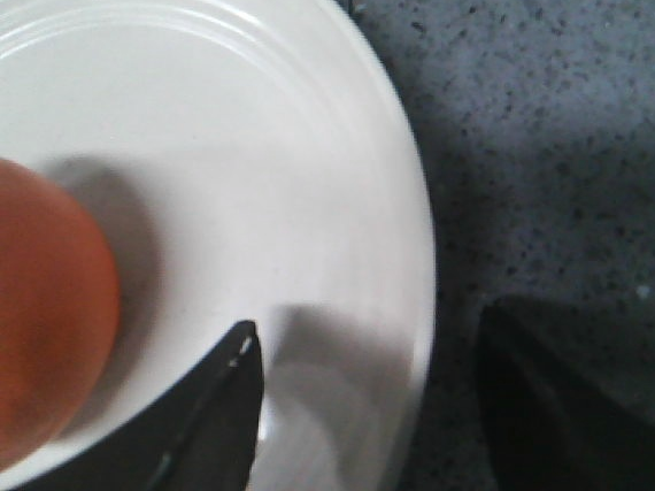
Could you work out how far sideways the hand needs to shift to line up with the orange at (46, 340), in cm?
Left by 6.2 cm
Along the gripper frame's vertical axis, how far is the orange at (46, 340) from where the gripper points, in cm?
Up by 0.9 cm
